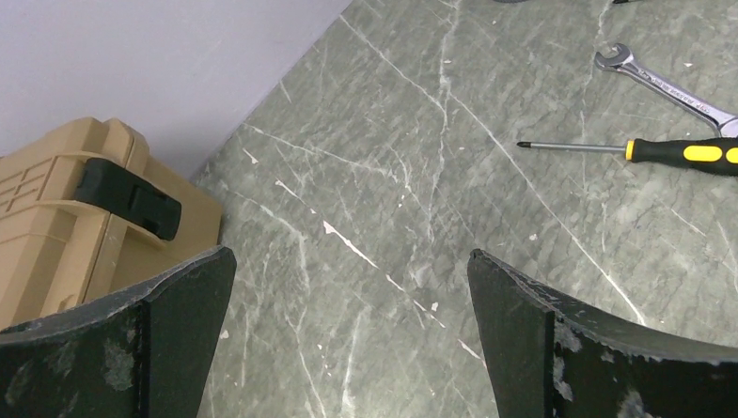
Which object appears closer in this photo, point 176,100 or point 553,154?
point 553,154

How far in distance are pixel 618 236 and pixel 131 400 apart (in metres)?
0.37

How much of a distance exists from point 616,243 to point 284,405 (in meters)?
0.35

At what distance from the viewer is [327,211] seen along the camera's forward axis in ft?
1.63

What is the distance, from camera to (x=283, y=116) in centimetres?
61.8

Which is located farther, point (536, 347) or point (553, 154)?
point (553, 154)

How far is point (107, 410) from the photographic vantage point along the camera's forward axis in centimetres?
7.7

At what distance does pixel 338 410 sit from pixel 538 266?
0.749ft

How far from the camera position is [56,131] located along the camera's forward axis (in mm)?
419

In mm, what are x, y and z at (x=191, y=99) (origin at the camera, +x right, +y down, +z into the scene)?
(-264, -164, 599)

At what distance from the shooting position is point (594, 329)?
76 mm

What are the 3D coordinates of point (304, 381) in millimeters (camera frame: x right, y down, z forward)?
(-66, 176, 411)

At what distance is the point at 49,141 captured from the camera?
1.364 feet

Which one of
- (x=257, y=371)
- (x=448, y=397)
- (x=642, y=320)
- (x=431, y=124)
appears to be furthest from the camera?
(x=431, y=124)

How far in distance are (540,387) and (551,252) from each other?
0.30 m

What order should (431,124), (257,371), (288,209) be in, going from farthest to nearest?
(288,209)
(431,124)
(257,371)

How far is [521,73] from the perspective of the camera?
1.520 ft

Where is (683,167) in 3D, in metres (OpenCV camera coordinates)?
(0.269, -0.035, 0.345)

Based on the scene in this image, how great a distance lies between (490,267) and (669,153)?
1.018 feet

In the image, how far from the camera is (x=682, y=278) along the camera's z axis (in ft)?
1.02

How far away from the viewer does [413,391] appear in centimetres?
36.1

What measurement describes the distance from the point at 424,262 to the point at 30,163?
41.4 centimetres

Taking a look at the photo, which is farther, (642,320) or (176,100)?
(176,100)
